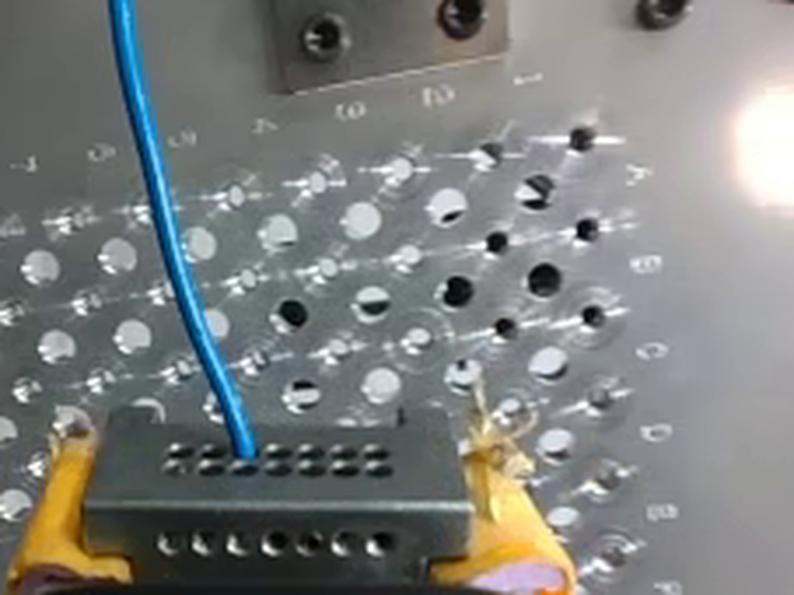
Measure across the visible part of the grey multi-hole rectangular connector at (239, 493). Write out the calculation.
Physical size ≈ 4.2 cm
Opposite edges: (89, 493), (466, 493)
Size in the image = 466 - 89 = 377 px
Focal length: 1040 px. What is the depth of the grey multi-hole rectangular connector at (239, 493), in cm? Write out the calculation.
Depth = focal length · physical size / size in the image = 1040 · 4.2 / 377 = 11.6 cm
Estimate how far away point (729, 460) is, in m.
0.250
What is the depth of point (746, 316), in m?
0.240
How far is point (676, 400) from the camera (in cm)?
24.8
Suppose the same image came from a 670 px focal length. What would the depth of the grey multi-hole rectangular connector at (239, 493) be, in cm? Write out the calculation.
Depth = focal length · physical size / size in the image = 670 · 4.2 / 377 = 7.5 cm
